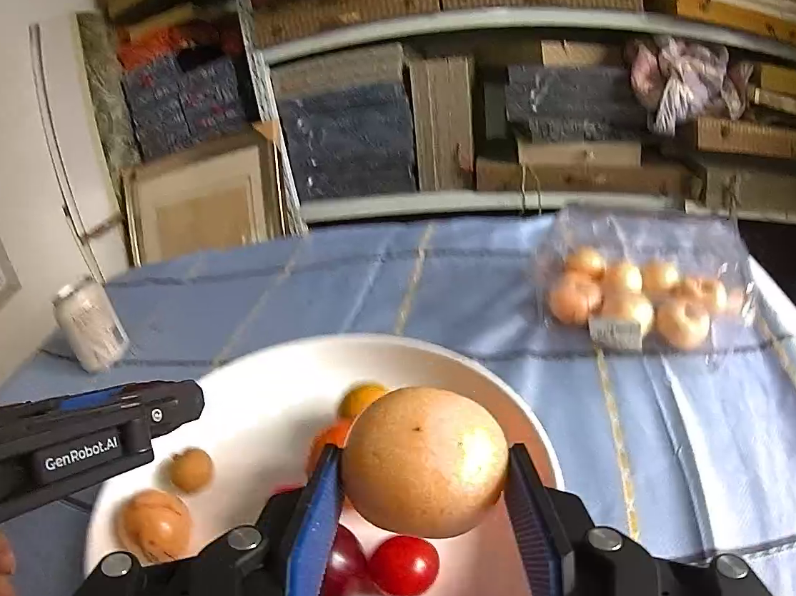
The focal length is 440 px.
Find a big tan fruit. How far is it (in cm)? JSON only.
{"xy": [425, 460], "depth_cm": 10.5}
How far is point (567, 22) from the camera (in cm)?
84.5
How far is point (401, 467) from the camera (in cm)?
10.6
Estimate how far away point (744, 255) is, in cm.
25.2
